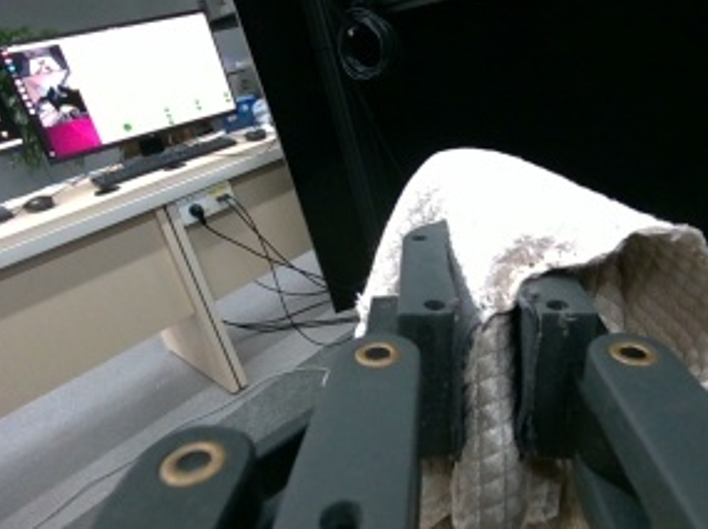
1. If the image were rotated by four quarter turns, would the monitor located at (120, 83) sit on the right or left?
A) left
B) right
A
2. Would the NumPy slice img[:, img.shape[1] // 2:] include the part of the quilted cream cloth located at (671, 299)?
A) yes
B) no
A
